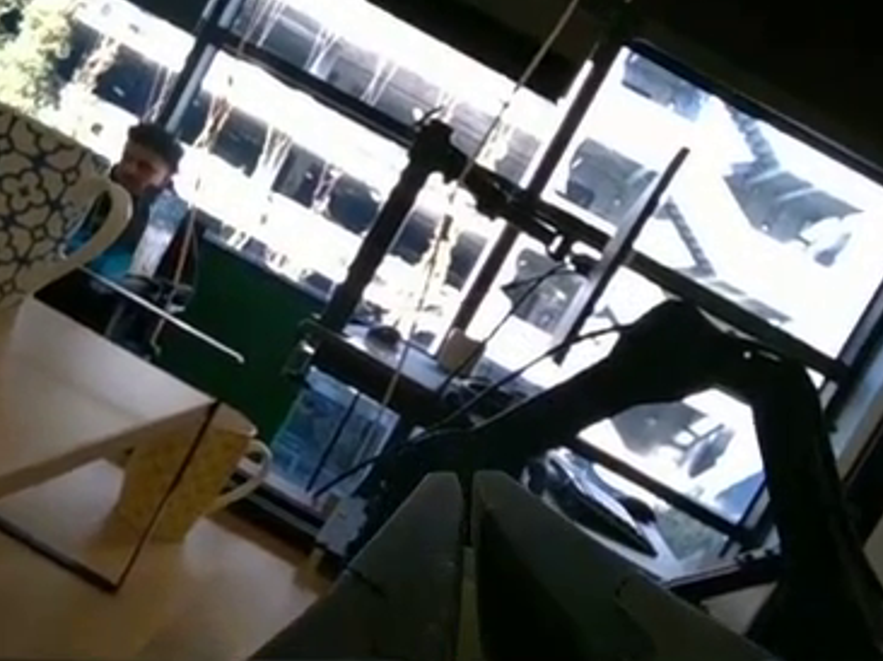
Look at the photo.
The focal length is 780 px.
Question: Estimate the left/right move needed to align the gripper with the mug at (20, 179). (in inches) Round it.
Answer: 8 in to the left

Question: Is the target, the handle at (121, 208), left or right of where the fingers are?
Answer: left

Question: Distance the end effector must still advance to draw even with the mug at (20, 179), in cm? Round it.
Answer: about 34 cm

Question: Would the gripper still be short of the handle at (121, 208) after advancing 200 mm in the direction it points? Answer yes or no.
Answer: yes

